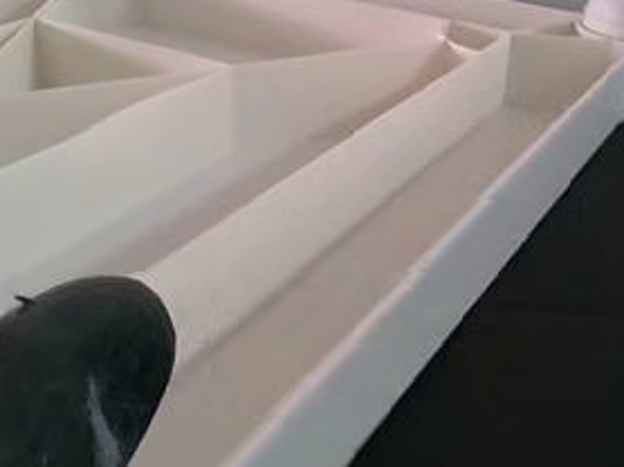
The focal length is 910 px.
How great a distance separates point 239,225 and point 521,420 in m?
0.084

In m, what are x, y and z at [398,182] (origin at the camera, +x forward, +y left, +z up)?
(0.298, -0.029, 0.017)

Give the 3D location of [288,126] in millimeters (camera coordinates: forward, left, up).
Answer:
(316, 8, 37)

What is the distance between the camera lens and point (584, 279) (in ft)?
0.880

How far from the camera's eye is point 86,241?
236mm

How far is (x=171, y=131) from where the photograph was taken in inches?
10.63

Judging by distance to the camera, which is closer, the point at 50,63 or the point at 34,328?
the point at 34,328

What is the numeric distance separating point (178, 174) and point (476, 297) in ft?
0.307

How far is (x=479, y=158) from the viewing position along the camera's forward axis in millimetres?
330

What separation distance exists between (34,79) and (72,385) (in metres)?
0.295

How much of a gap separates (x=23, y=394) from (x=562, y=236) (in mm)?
243

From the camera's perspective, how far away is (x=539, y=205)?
0.289m

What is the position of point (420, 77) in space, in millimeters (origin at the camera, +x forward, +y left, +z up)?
(370, -45, 64)

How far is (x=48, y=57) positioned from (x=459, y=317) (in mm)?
202

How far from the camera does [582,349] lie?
0.778 feet

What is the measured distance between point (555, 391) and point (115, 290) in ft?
0.504

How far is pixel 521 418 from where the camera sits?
0.213 metres

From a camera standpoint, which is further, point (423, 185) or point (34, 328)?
point (423, 185)

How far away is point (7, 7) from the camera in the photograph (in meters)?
0.436

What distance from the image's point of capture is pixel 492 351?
23.5 centimetres
